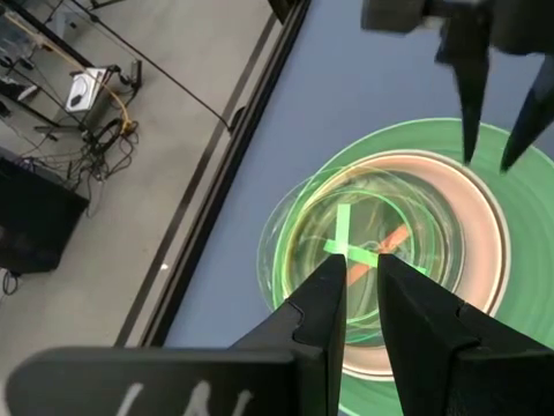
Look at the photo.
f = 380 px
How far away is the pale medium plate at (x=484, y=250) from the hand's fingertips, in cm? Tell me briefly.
I'd put it at 19.8 centimetres.
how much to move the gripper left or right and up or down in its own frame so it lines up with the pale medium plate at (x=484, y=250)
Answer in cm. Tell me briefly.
The gripper should go 10.6 centimetres right and 6.6 centimetres down.
